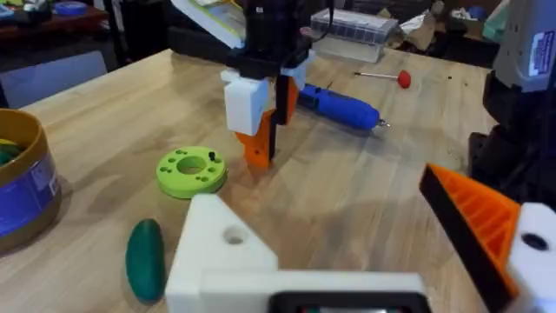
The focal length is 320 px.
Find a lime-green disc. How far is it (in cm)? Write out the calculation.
Pixel: (192, 166)
Edge pixels: (158, 179), (224, 163)
Span in the image = √((224 − 158)² + (179 − 163)²) = 68 px
Real span ≈ 8.4 cm
Distance = focal length × real span / span in the image = 320 × 8.4 / 68 = 39.5 cm
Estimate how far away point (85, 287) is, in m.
0.29
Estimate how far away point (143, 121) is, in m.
0.53
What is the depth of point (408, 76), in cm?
69.7
